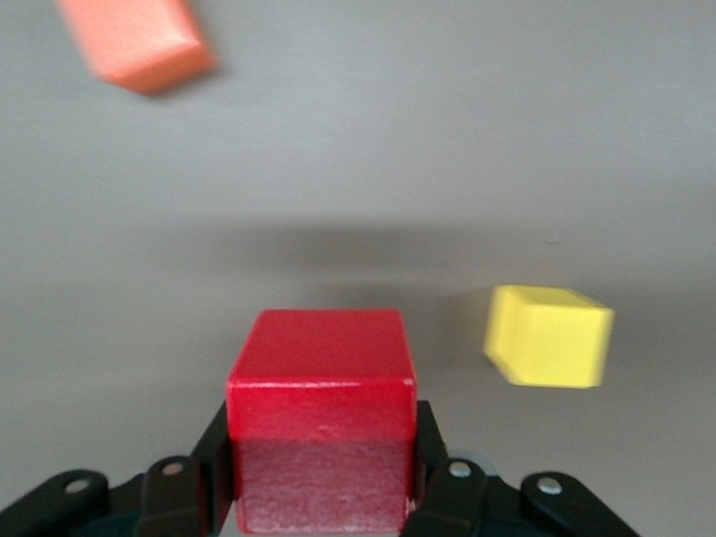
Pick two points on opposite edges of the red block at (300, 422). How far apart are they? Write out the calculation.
Physical size ~ 5.0 cm
Opposite edges: (228, 422), (415, 422)
Size in pixels = 415 - 228 = 187 px
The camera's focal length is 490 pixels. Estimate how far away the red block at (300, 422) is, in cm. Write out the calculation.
Distance from the camera = focal length * physical size / size in pixels = 490 * 5.0 / 187 = 13.1 cm
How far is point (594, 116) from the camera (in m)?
0.303
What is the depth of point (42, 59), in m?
0.268
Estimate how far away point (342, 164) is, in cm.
29.4
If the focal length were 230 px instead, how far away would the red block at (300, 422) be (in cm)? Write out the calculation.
Distance from the camera = focal length * physical size / size in pixels = 230 * 5.0 / 187 = 6.1 cm
